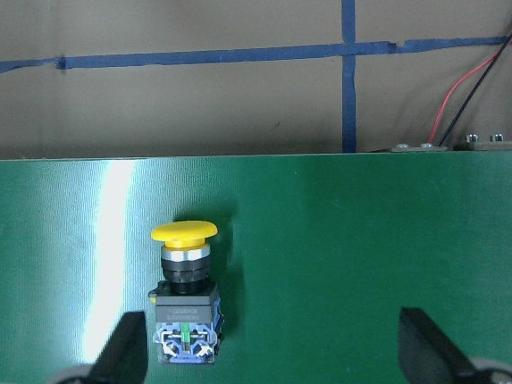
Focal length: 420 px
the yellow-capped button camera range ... 23 centimeters.
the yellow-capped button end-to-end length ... 4 centimeters.
